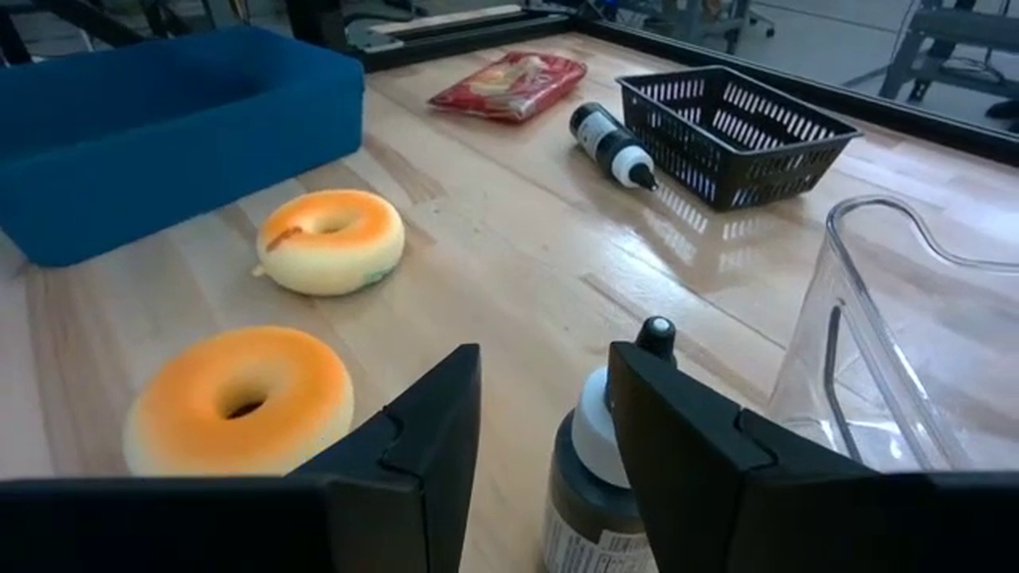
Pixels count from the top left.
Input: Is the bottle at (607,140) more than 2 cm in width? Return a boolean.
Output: True
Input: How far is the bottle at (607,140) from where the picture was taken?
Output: Approximately 39 cm.
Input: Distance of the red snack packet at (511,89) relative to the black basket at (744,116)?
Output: Approximately 21 cm.
